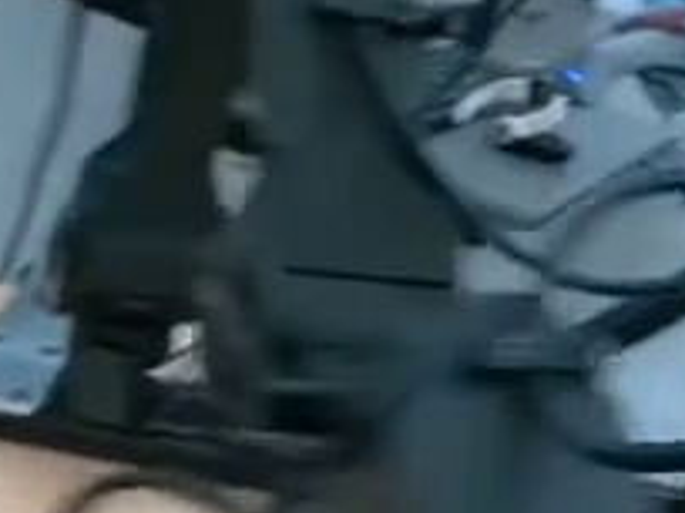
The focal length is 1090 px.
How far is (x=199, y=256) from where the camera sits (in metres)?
0.589

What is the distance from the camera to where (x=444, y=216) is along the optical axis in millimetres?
326

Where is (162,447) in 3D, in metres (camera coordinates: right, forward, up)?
(-0.096, 0.622, -0.106)

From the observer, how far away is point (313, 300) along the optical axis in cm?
30.4

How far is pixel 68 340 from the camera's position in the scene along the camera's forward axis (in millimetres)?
632

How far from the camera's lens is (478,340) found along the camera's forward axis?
0.769ft

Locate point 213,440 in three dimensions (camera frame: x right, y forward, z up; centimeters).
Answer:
(-7.0, 63.1, -10.5)

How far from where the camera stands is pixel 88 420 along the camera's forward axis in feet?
2.061

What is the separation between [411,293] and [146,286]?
30.9 cm

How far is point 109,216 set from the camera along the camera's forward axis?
58.3 centimetres

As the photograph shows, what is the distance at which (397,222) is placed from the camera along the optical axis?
1.053 ft

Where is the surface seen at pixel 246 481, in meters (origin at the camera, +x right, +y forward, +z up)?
(-0.052, 0.624, -0.127)

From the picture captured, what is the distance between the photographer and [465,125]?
116.5 centimetres

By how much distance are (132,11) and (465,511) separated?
3.312 ft

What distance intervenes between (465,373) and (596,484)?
3.7cm

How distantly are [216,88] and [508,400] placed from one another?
1.106 feet
